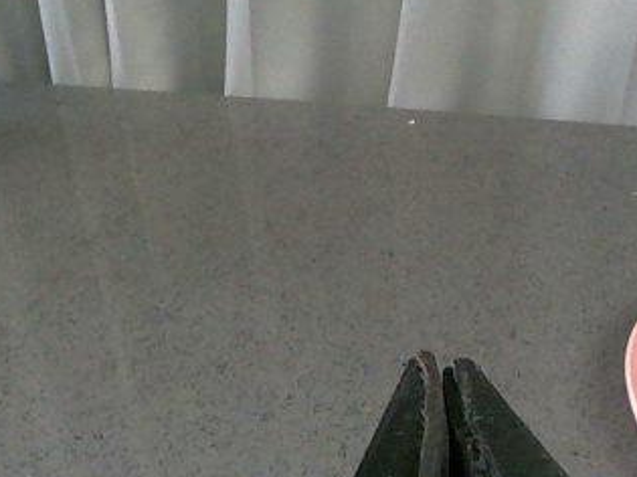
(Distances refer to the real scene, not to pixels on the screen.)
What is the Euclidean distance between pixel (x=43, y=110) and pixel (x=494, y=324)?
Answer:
49.4 cm.
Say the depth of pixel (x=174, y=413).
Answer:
43.1 cm.
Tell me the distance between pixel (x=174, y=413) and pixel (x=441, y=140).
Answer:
36.8 cm.
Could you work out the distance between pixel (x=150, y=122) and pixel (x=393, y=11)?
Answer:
24.1 cm.
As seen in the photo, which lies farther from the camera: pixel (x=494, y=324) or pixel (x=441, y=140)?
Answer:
Pixel (x=441, y=140).
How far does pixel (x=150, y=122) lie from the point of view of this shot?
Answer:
74.3 cm.
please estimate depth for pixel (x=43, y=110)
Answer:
76.9 cm.
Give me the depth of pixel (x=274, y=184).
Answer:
63.7 cm.
